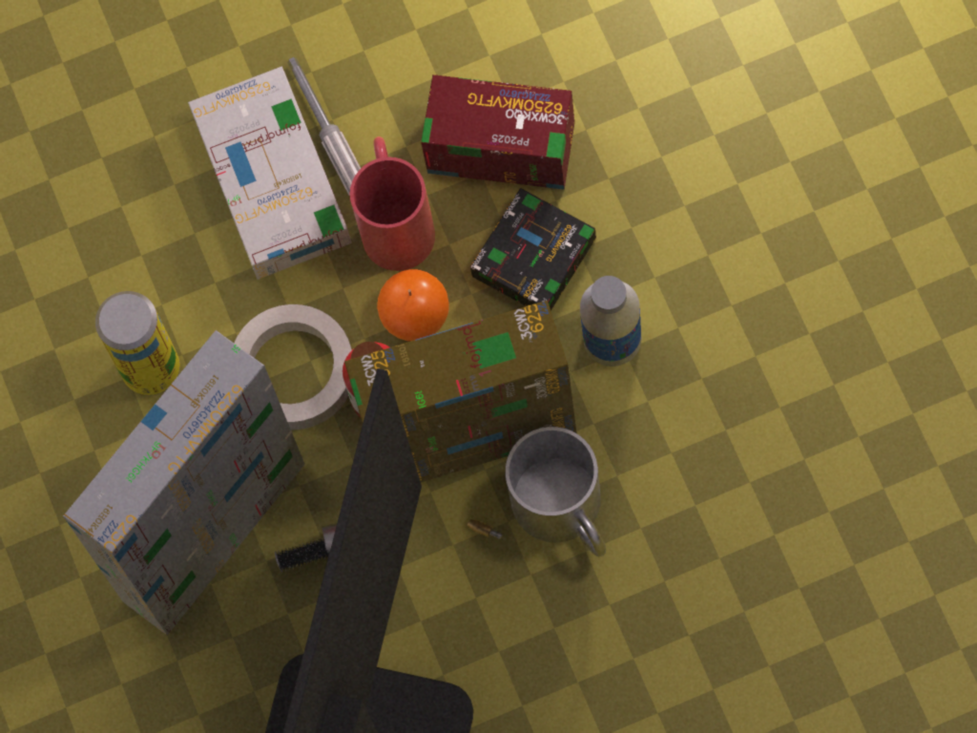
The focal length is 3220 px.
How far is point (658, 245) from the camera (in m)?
2.867
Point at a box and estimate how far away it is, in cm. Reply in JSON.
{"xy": [498, 132], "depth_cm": 283.1}
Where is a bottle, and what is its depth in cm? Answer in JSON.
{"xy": [611, 322], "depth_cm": 274.3}
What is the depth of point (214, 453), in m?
2.589
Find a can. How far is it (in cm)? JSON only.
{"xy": [137, 343], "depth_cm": 272.8}
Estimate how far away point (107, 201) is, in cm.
291.4
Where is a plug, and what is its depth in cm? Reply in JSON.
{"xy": [484, 529], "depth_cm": 278.5}
